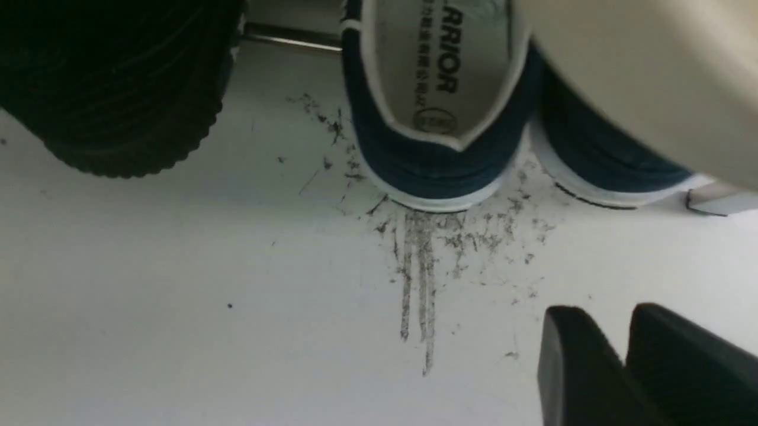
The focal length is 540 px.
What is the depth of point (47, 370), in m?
0.315
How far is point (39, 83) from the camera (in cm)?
19.1
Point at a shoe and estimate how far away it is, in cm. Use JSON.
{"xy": [443, 65], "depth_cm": 20.6}
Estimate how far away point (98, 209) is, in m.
0.325
